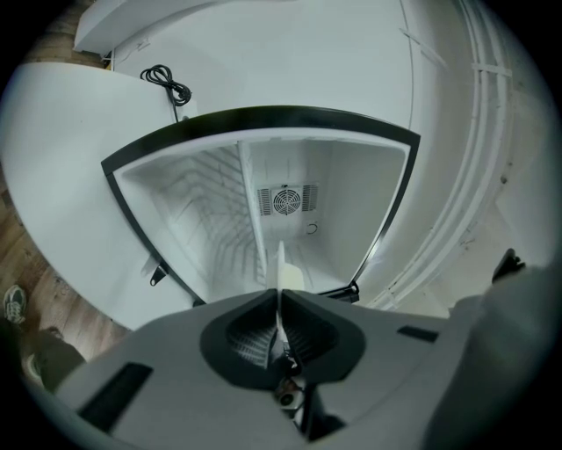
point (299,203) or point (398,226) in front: Point (299,203).
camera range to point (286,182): 35.7 cm.
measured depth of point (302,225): 45.6 cm.
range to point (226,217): 39.2 cm.
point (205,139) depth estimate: 10.4 cm.
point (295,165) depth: 33.1 cm.
